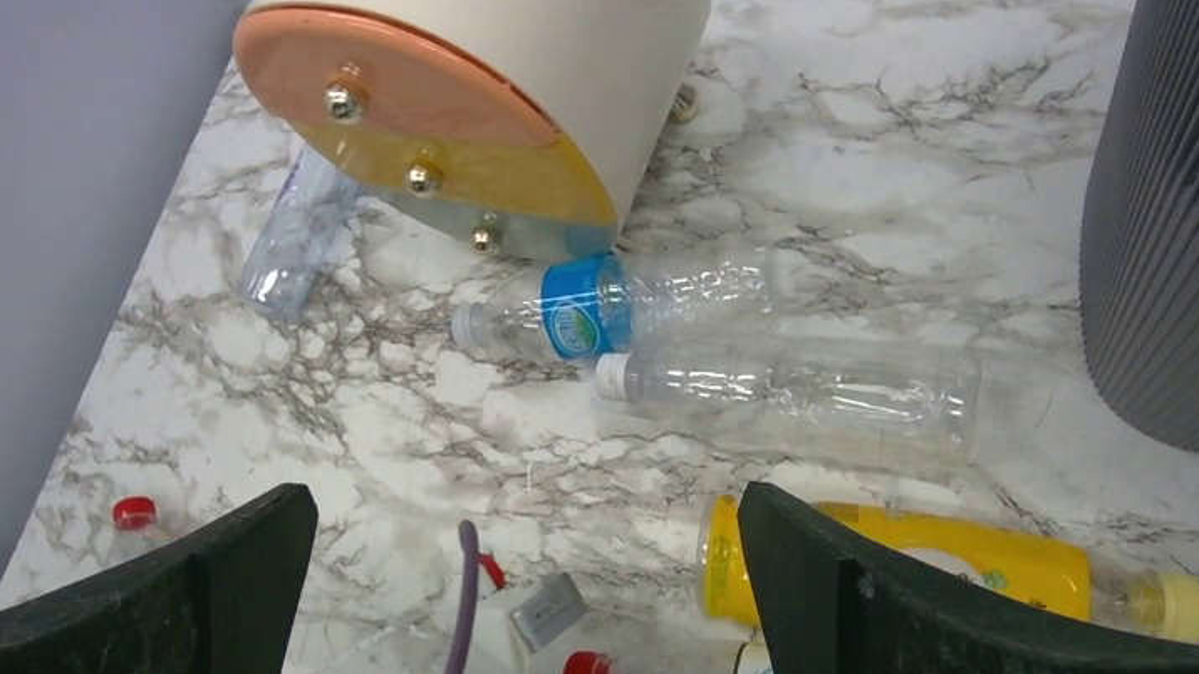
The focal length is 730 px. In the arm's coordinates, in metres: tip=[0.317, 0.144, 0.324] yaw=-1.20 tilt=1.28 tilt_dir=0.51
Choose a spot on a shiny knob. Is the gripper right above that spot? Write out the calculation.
Shiny knob: at (344, 99)
Going straight down, the gripper lands at: (770, 615)
Offset right in the image ~ -0.148 m
Offset up in the image ~ 0.242 m
Image right, in the arm's axes = (cos(yaw), sin(yaw)) = (cos(-1.20), sin(-1.20)) = (0.362, -0.932)
Image up, in the arm's axes = (-sin(yaw), cos(yaw)) = (0.932, 0.362)
Move = offset right * image right + offset up * image up = -0.148 * (0.362, -0.932) + 0.242 * (0.932, 0.362) = (0.172, 0.226) m
Target = tip + move = (0.317, 0.144) + (0.172, 0.226) = (0.489, 0.370) m
Distance to move = sqrt(0.172**2 + 0.226**2) = 0.284 m
Lined up (within 0.02 m)? 0.284 >= 0.02, so no
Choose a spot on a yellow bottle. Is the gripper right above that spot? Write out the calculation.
Yellow bottle: at (1037, 569)
Going straight down, the gripper lands at: (770, 615)
Offset right in the image ~ 0.128 m
Offset up in the image ~ 0.009 m
Image right, in the arm's axes = (cos(yaw), sin(yaw)) = (cos(-1.20), sin(-1.20)) = (0.362, -0.932)
Image up, in the arm's axes = (-sin(yaw), cos(yaw)) = (0.932, 0.362)
Move = offset right * image right + offset up * image up = 0.128 * (0.362, -0.932) + 0.009 * (0.932, 0.362) = (0.055, -0.116) m
Target = tip + move = (0.317, 0.144) + (0.055, -0.116) = (0.372, 0.028) m
Distance to move = sqrt(0.055**2 + (-0.116)**2) = 0.128 m
Lined up (within 0.02 m)? 0.128 >= 0.02, so no
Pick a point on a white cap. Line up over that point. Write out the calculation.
White cap: at (611, 366)
Going straight down, the gripper lands at: (770, 615)
Offset right in the image ~ -0.072 m
Offset up in the image ~ 0.148 m
Image right, in the arm's axes = (cos(yaw), sin(yaw)) = (cos(-1.20), sin(-1.20)) = (0.362, -0.932)
Image up, in the arm's axes = (-sin(yaw), cos(yaw)) = (0.932, 0.362)
Move = offset right * image right + offset up * image up = -0.072 * (0.362, -0.932) + 0.148 * (0.932, 0.362) = (0.112, 0.121) m
Target = tip + move = (0.317, 0.144) + (0.112, 0.121) = (0.429, 0.265) m
Distance to move = sqrt(0.112**2 + 0.121**2) = 0.165 m
Already lined up (within 0.02 m)? 0.165 >= 0.02, so no
